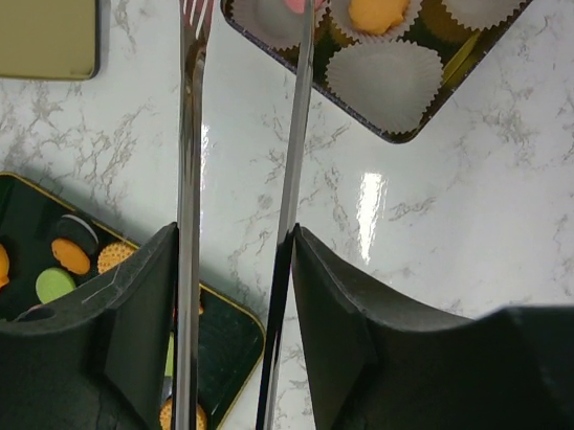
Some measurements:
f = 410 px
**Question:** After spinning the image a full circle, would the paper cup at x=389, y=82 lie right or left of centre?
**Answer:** Right

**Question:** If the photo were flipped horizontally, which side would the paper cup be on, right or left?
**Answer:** Left

